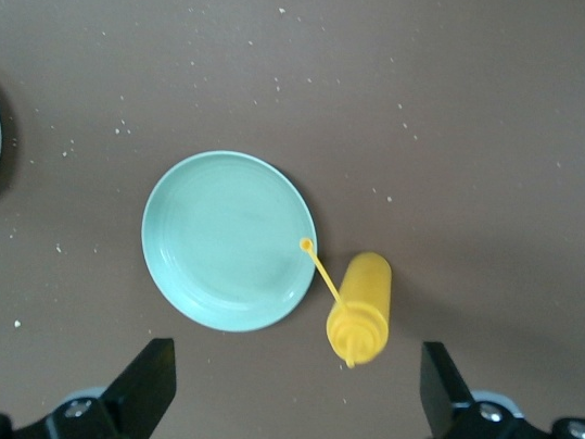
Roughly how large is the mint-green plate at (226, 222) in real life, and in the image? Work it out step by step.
Physical span ≈ 20.0 cm
Edges: (229, 151), (229, 330)
Span in the image = 330 - 151 = 179 px
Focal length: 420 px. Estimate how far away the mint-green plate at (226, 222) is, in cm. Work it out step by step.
Depth = focal length · physical span / span in the image = 420 · 20.0 / 179 = 46.9 cm
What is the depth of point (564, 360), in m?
0.434
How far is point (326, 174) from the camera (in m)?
0.447
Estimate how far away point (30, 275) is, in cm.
52.8
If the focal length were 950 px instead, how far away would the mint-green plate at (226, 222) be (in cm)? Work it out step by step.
Depth = focal length · physical span / span in the image = 950 · 20.0 / 179 = 106.1 cm
